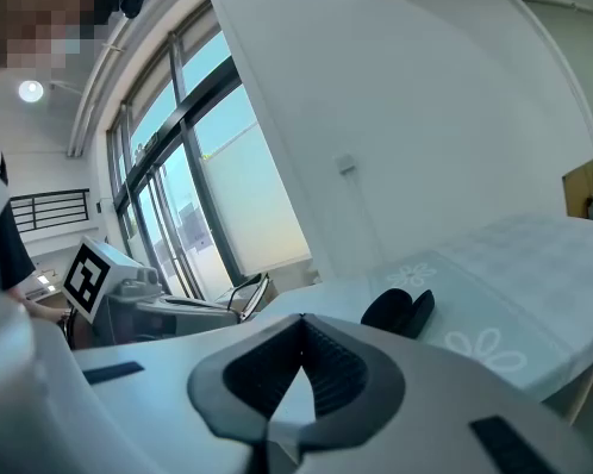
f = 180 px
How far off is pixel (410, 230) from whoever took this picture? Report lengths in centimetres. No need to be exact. Around 81 cm.
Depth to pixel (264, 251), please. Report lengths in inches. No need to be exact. Roughly 62 in from the viewpoint.
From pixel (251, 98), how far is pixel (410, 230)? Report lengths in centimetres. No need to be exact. About 123 cm apart.
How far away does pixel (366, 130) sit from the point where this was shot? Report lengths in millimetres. Depth: 791 mm.
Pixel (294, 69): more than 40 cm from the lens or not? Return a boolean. true
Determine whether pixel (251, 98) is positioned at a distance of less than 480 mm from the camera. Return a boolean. false
